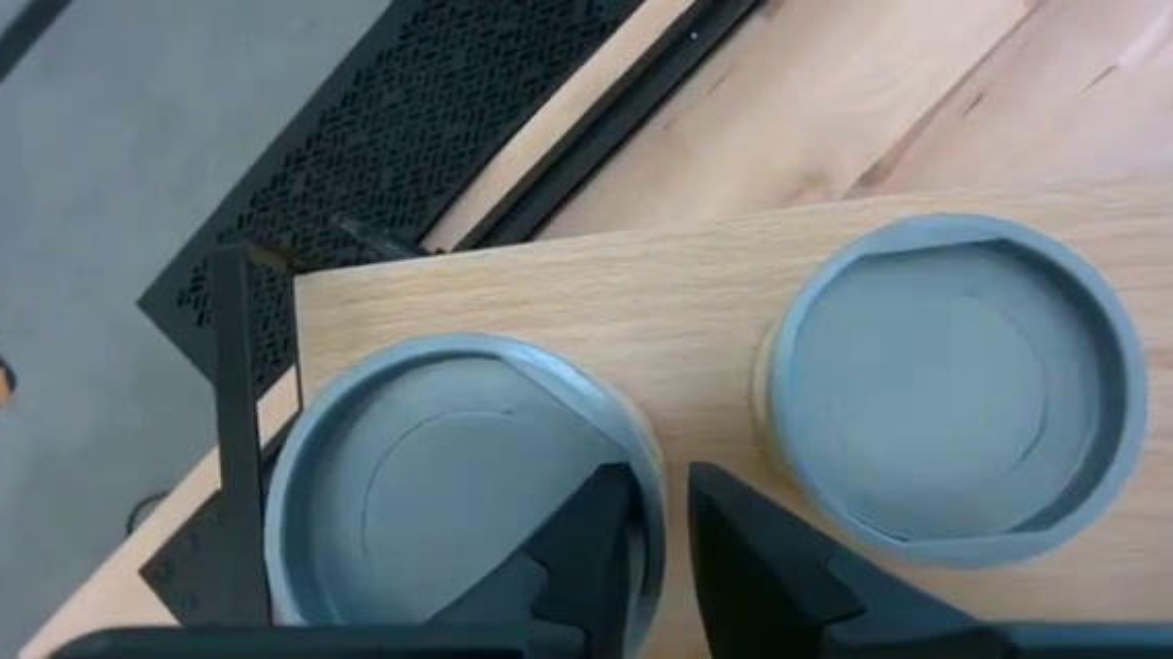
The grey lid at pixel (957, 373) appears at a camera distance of 12 centimeters.
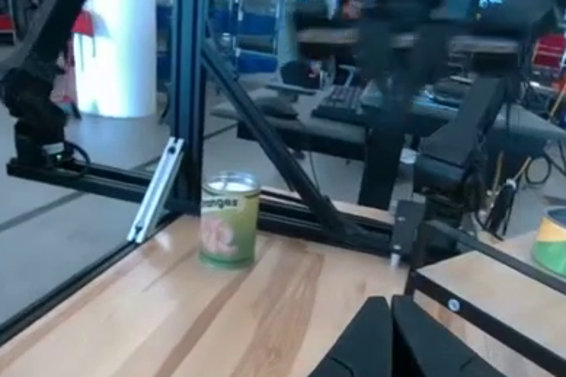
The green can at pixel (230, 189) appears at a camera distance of 52 centimeters.
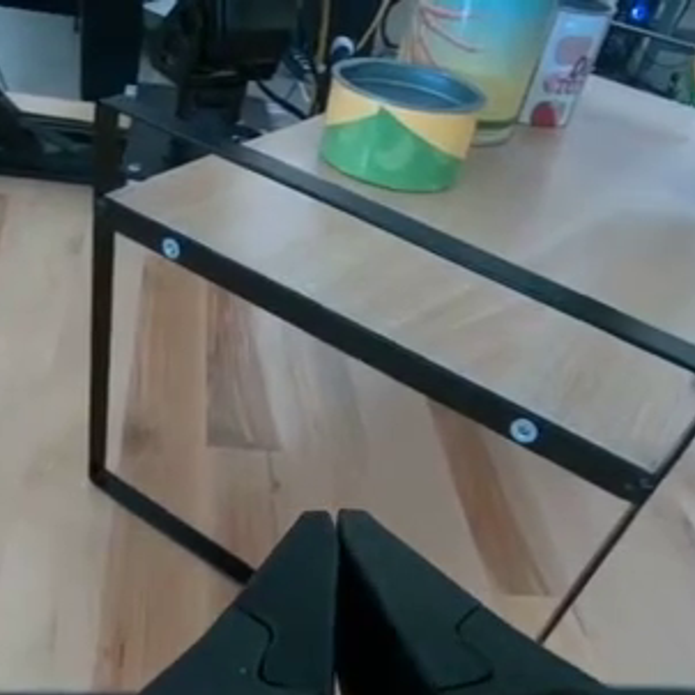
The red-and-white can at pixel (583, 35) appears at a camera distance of 38 centimeters.
